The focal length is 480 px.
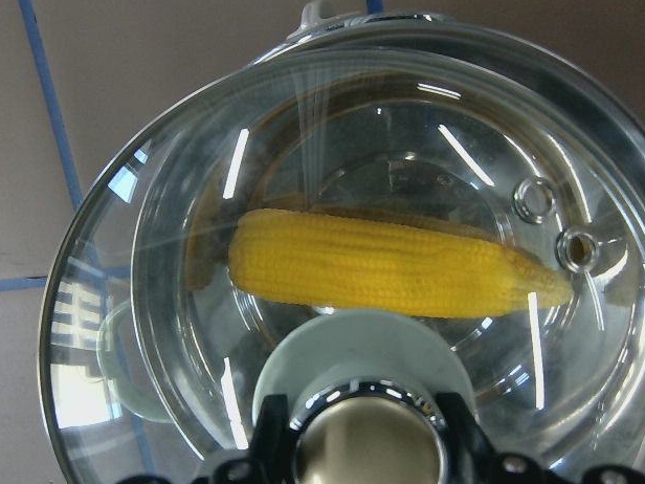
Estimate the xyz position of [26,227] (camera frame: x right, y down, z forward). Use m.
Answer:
(-0.234, -0.011, 0.384)

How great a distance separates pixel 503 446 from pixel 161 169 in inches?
8.53

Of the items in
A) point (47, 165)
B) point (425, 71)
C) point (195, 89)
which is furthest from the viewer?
point (47, 165)

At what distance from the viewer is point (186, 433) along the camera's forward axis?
232 millimetres

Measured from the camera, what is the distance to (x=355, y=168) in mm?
258

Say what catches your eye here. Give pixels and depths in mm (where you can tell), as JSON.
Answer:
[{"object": "yellow corn", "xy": [385, 265], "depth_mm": 245}, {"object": "clear glass lid", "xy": [175, 253]}]

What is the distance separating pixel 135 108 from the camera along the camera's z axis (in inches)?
13.58

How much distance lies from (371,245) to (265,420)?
12.5 centimetres

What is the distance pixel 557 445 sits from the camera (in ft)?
0.75

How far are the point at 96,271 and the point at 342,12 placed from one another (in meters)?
0.22

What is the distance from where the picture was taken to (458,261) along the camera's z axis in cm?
23.8

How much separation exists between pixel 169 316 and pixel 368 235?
0.11 meters

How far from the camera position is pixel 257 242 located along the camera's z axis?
247 mm

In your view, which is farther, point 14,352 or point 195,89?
point 14,352

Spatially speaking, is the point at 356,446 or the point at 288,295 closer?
the point at 356,446

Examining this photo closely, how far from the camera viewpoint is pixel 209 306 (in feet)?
0.87

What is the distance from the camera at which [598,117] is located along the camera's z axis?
0.596ft

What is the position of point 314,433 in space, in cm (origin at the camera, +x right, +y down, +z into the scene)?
(-0.2, 5.1, 13.0)
